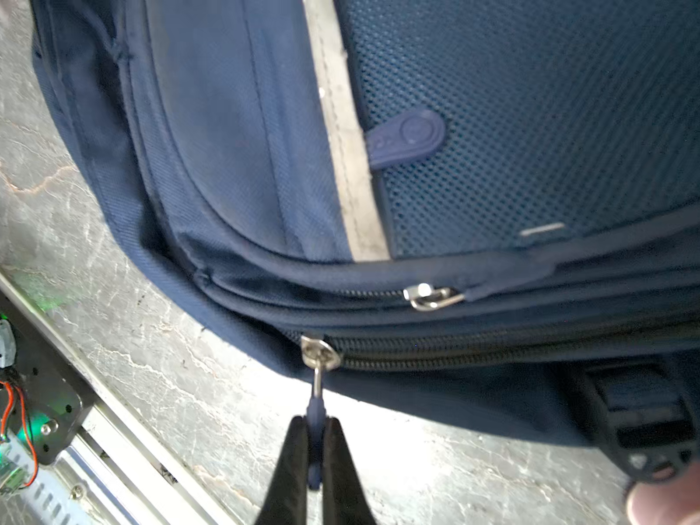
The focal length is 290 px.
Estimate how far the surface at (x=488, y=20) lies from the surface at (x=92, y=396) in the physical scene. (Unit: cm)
31.1 cm.

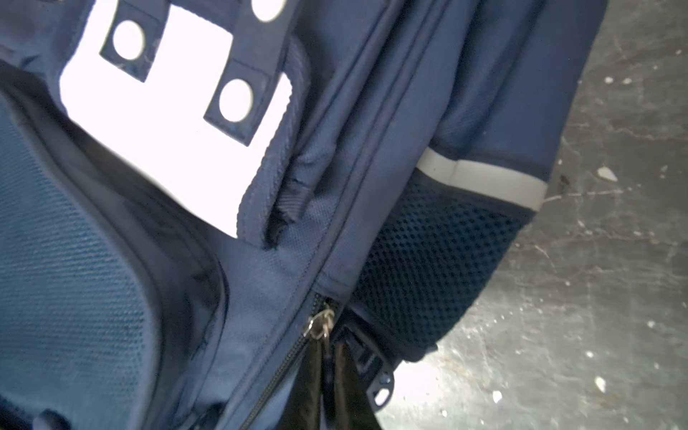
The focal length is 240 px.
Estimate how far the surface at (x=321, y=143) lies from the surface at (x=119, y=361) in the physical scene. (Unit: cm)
11.7 cm.

